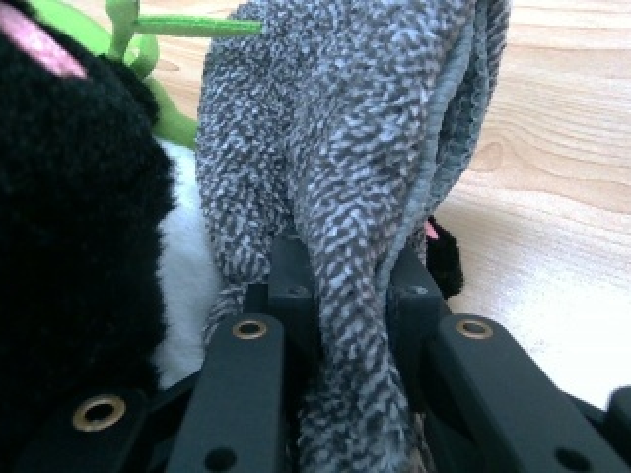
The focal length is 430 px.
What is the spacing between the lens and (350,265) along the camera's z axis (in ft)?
0.248

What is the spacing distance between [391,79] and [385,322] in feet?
0.146

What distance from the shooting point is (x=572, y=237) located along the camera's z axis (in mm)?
149

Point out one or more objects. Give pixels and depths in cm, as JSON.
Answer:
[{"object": "grey knitted cloth", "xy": [348, 148], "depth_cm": 7.9}]

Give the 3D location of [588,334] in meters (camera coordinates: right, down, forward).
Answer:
(0.086, 0.031, 0.137)

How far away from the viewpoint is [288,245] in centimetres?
9.1

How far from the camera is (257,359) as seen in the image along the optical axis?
0.210ft

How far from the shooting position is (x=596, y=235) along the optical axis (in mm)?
147

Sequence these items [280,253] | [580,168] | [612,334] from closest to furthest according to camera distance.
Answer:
[280,253] < [612,334] < [580,168]

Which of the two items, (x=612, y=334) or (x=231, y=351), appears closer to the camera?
(x=231, y=351)

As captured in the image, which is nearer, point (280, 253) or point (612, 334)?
point (280, 253)

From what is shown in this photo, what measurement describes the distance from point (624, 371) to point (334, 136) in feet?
0.385

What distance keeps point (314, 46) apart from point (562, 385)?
124 mm

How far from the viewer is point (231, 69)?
10.9 cm

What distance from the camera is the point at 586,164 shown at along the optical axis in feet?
0.515

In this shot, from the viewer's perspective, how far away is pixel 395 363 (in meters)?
0.078

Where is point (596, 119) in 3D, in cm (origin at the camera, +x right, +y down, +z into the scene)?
(10.4, -4.4, 16.2)
